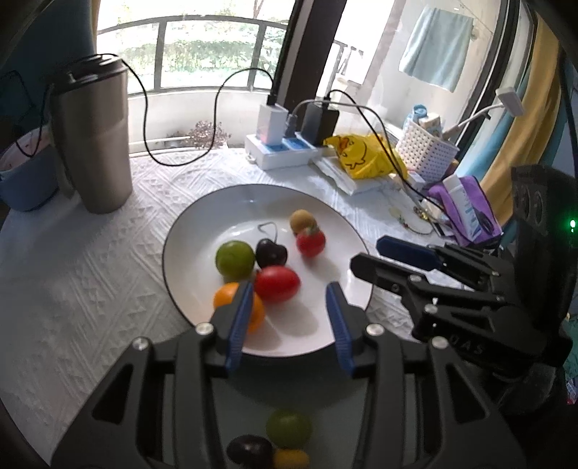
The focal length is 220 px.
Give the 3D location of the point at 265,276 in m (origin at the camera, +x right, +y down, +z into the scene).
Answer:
(-0.016, 0.031, 0.153)

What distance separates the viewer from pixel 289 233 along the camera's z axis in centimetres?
22.6

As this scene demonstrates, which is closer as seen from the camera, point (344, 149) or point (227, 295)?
point (227, 295)

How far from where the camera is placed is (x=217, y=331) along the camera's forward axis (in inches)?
3.02

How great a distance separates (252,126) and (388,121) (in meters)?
1.368

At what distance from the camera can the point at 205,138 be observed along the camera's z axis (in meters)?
1.345

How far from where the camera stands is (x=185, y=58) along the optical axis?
1149mm

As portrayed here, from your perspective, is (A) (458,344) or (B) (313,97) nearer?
(A) (458,344)

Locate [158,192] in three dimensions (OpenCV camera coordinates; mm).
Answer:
(-157, -49, 232)

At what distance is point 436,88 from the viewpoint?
101.3cm

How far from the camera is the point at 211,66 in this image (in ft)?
4.228

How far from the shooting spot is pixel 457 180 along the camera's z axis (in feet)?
0.961

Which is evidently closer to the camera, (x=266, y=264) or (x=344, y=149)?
(x=266, y=264)

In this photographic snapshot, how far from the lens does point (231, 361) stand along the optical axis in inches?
2.68

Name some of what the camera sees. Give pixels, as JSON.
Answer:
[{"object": "textured white tablecloth", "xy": [90, 288]}]

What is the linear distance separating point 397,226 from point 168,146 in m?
1.726

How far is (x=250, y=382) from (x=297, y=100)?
426 mm

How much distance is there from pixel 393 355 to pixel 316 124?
33.0 cm
